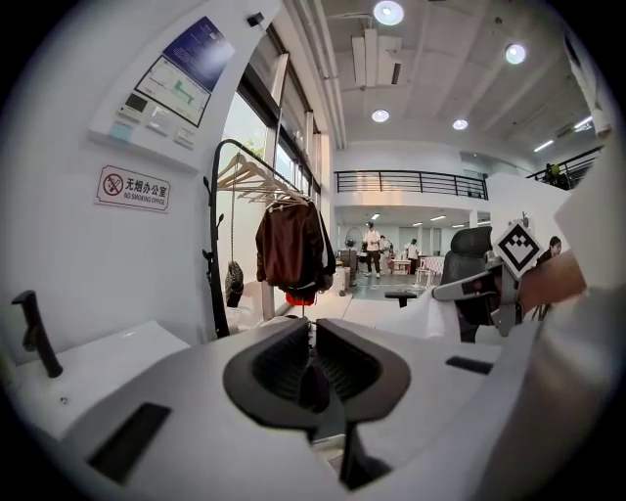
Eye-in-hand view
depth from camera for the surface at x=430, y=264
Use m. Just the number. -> 2.964
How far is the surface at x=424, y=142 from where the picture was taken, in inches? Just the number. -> 150.2
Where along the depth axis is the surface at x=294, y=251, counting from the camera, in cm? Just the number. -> 111.6
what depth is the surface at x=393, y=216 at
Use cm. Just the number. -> 476.0
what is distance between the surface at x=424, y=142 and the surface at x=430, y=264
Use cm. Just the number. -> 442.1
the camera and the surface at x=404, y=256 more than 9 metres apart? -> no
